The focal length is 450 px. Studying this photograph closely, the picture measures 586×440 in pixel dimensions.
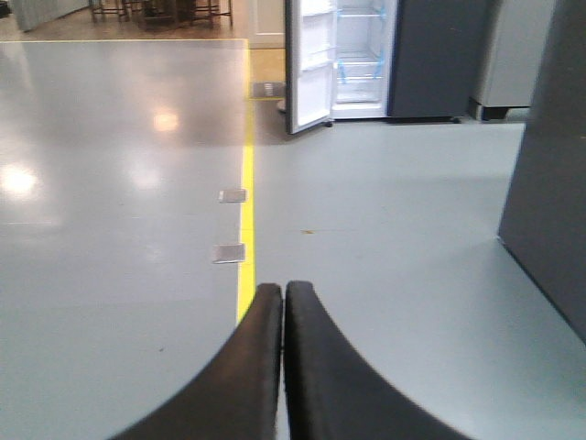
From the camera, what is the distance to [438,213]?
1.888m

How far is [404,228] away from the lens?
1782 millimetres

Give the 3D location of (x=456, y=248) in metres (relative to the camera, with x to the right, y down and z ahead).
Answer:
(0.636, 0.177, 1.665)

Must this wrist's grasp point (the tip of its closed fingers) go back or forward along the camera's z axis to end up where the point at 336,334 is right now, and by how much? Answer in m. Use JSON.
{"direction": "back", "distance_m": 0.031}

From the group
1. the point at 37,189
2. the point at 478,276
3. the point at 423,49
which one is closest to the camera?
the point at 478,276

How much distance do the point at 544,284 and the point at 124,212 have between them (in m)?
1.593

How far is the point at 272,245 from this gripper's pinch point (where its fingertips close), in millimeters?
1578

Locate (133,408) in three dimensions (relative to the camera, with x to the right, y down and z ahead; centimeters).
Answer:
(-35.9, 49.8, 109.4)

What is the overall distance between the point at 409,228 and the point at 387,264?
10.36 inches

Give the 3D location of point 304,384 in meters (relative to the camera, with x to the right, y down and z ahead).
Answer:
(0.004, 0.030, 0.075)

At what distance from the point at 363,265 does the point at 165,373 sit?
74.4cm

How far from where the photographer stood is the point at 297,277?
152.5 centimetres

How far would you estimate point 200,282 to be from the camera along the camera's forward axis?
1499 mm

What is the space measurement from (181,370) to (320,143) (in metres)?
1.645

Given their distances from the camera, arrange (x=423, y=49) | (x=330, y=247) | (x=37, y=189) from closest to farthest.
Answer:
(x=330, y=247), (x=37, y=189), (x=423, y=49)

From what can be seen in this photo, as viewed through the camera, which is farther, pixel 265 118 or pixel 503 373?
pixel 265 118

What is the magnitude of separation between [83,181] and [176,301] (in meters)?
1.071

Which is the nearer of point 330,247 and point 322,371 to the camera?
point 322,371

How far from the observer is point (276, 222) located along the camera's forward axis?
1831 millimetres

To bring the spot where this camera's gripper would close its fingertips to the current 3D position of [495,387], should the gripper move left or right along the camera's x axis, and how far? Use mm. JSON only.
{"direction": "right", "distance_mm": 533}

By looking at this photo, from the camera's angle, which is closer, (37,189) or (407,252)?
(407,252)

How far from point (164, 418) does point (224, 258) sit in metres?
1.576

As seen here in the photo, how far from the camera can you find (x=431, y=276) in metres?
1.526

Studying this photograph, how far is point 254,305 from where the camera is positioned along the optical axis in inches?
4.05

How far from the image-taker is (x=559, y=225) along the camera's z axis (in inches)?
54.23

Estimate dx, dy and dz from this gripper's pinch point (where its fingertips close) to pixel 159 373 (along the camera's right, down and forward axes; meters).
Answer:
(-0.320, 0.419, 1.063)

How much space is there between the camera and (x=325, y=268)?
5.155 ft
